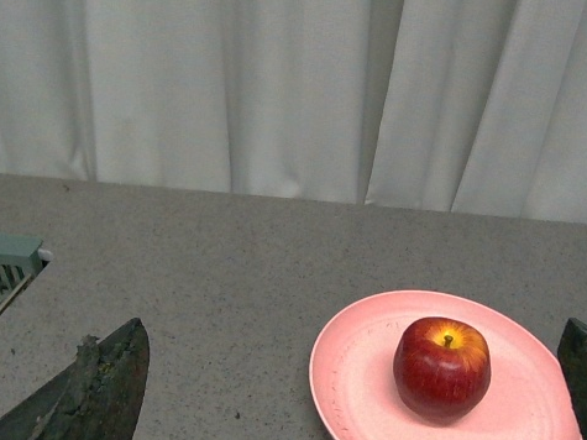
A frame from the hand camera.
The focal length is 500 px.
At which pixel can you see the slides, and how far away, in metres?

I can't tell, because I don't see any slides.

